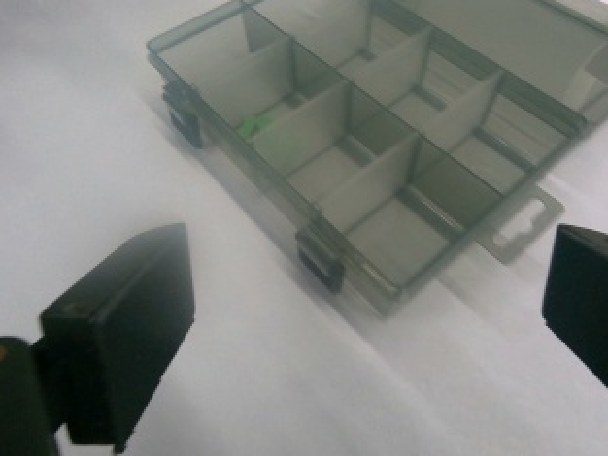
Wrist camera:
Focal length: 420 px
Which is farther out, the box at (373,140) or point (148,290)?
the box at (373,140)
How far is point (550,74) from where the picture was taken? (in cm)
26.2 cm
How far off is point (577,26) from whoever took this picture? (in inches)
11.1 in
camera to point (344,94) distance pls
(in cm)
21.6 cm
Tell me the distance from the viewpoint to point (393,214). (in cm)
21.8 cm
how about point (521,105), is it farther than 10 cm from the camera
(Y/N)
Y
